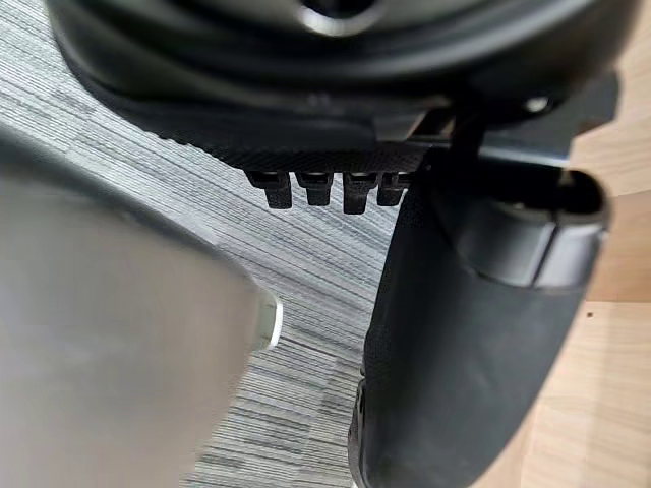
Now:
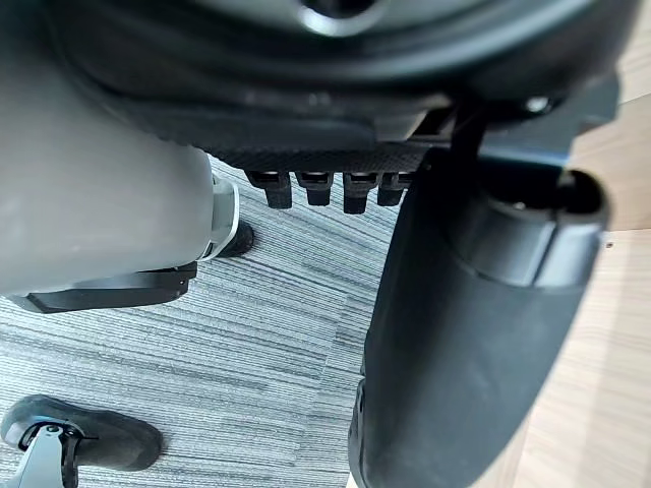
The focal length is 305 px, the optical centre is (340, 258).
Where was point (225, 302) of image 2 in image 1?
hidden
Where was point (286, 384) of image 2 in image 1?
[264, 460]
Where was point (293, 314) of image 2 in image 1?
[278, 380]
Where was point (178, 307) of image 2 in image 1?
hidden
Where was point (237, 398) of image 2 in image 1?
[210, 477]
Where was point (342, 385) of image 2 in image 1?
[325, 460]
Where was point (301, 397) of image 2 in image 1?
[280, 474]
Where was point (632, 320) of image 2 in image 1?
[616, 398]
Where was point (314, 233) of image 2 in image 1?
[306, 294]
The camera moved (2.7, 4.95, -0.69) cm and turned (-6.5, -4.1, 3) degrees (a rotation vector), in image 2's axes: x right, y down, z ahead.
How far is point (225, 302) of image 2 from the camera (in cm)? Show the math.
Same point in image 1: hidden, so can't triangulate
Depth by eye ~ 50.1 cm
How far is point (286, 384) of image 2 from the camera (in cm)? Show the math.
Same point in image 1: (264, 460)
Lens distortion: small
With the camera's turn undone = (264, 460) rotated by (6.5, 4.1, -3) degrees = (300, 414)
Disparity in y = 414 - 384 = 30 px
Pixels from centre = 414 - 258 = 156 px
Depth = (focal length * move down - pixels from centre * move ahead) / disparity = (305 * 4.95 - 156 * (-0.69)) / 30 = (1509.75 - (-107.64)) / 30 = 1617.39 / 30 = 53.9 cm
